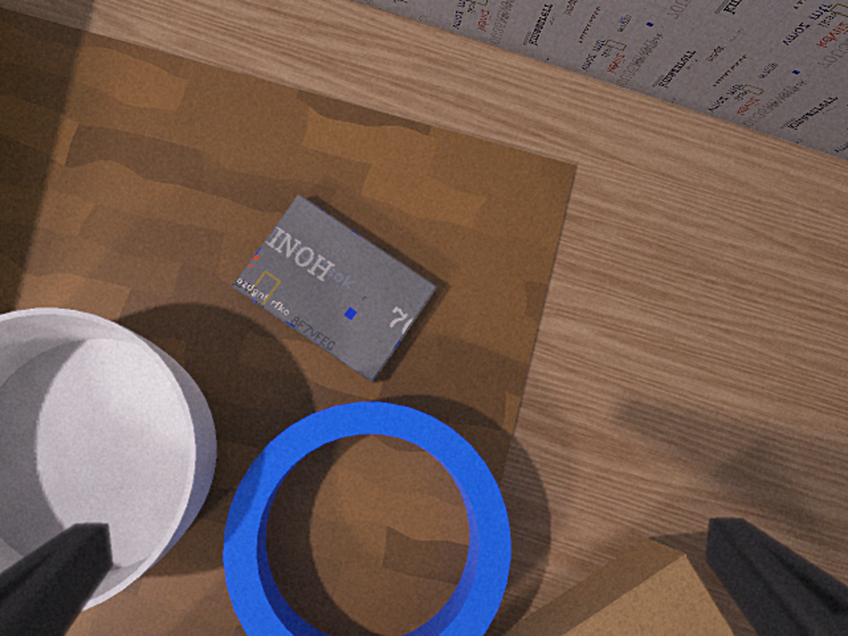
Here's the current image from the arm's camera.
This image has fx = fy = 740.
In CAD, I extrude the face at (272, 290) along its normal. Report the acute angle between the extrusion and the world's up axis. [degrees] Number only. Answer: 0
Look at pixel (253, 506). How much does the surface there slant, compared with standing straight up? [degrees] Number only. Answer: 90
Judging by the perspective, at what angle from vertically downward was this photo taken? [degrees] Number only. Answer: 9
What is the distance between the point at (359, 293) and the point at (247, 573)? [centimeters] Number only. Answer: 11
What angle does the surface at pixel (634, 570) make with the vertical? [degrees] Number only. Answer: 0
